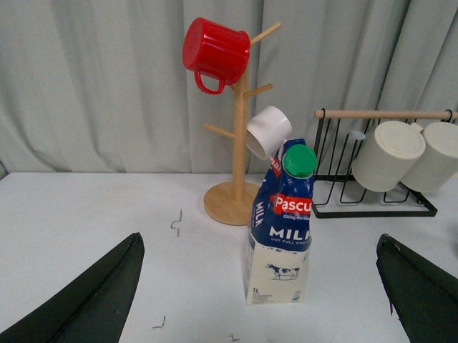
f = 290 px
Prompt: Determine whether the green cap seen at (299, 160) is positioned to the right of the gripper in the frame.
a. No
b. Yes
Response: b. Yes

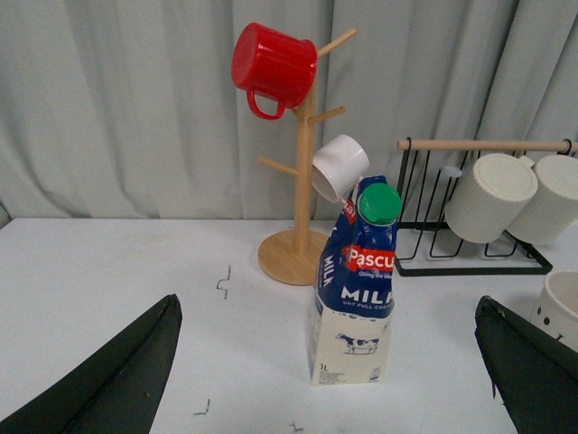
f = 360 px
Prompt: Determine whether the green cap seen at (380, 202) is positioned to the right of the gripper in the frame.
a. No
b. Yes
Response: b. Yes

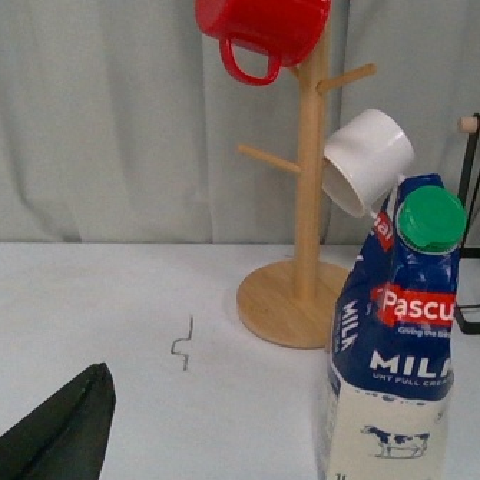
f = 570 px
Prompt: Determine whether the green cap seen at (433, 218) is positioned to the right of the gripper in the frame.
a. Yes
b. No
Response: a. Yes

